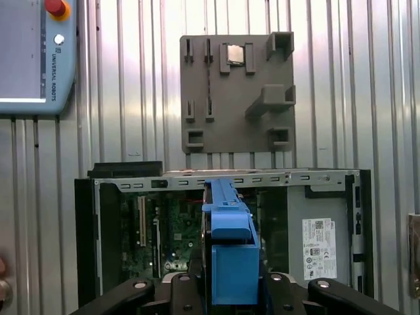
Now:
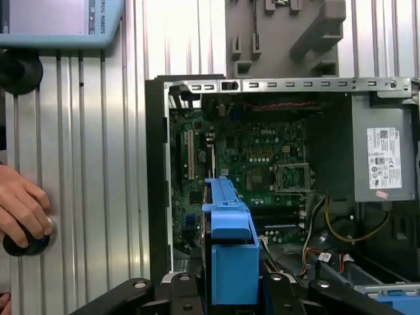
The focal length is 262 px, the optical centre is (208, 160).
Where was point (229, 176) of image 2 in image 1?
[182, 241]
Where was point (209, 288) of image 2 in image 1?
on the gripper
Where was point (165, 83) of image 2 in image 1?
[96, 180]
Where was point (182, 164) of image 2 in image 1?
[135, 229]
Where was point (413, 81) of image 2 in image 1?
[346, 175]
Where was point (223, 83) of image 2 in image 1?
[153, 181]
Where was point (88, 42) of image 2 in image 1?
[40, 110]
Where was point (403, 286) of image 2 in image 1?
out of view
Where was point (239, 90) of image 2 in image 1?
[168, 188]
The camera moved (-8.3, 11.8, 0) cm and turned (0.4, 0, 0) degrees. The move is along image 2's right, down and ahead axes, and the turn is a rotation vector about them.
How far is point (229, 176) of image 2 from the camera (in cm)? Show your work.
In image 1: (182, 241)
Lens distortion: small
Corrected for the turn = (182, 241) rotated by (-0.4, 0, 0) degrees = (182, 243)
Disparity in y = 243 - 176 = 67 px
Pixels from centre = 243 - 160 = 83 px
Depth = (focal length * move down - pixels from centre * move ahead) / disparity = (262 * 11.8 - 83 * 0) / 67 = (3091.6 - 0) / 67 = 3091.6 / 67 = 46.1 cm
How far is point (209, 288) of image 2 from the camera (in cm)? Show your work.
In image 1: it moves with the camera, so can't triangulate
Depth ≈ 12.1 cm
